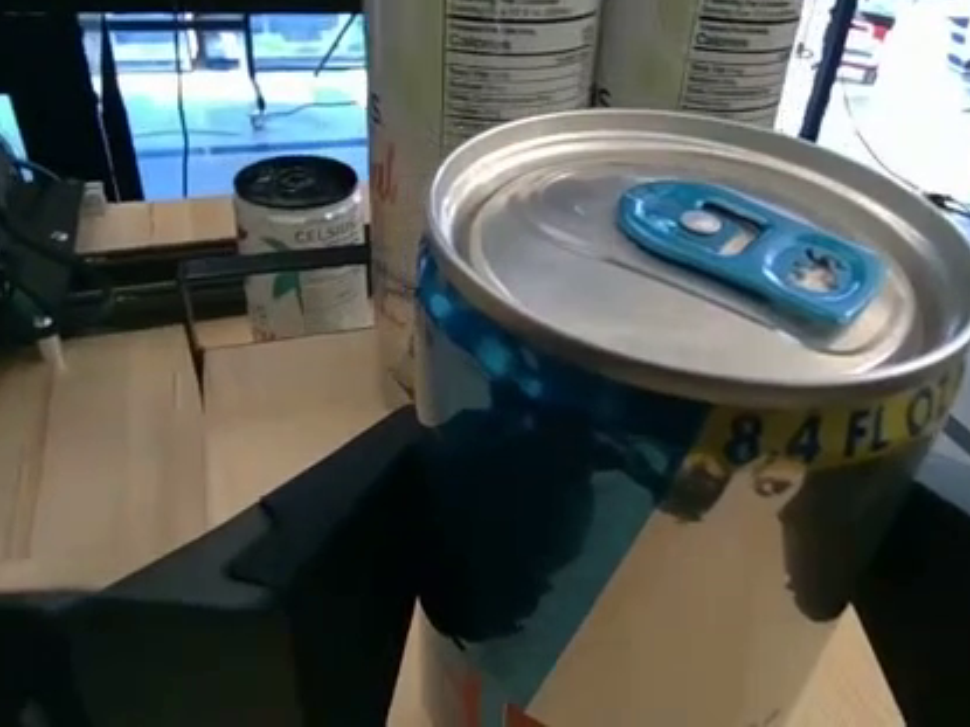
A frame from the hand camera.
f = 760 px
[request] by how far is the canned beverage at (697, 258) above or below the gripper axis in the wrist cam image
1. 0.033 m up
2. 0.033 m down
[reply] 1. 0.033 m up
